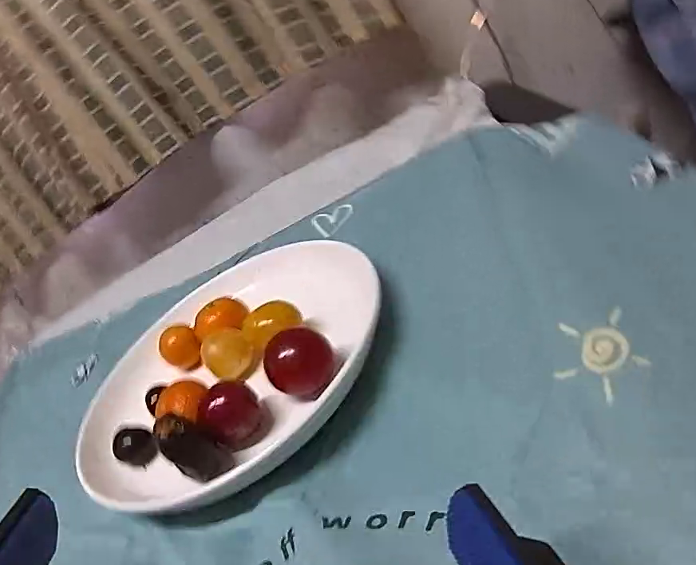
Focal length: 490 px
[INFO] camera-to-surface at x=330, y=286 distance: 362 millimeters
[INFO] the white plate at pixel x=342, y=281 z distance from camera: 349 millimeters
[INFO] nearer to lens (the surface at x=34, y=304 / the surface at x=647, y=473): the surface at x=647, y=473
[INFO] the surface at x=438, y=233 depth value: 348 millimeters
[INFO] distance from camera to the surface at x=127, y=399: 377 millimeters
